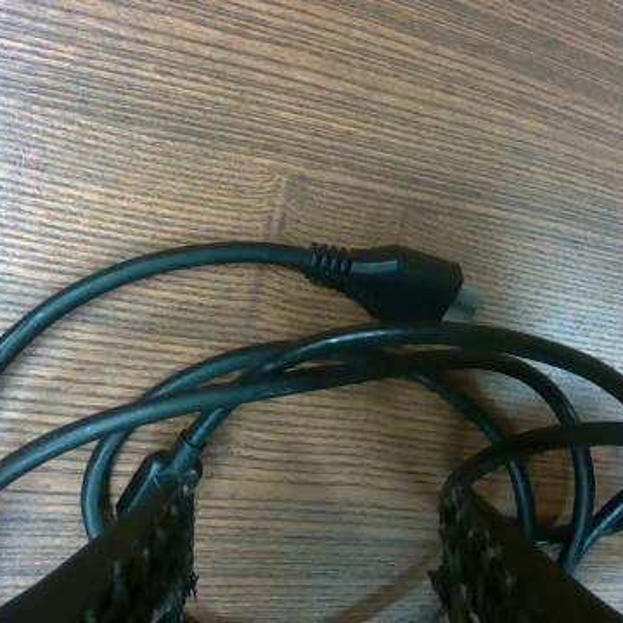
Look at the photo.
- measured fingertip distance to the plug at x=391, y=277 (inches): 3
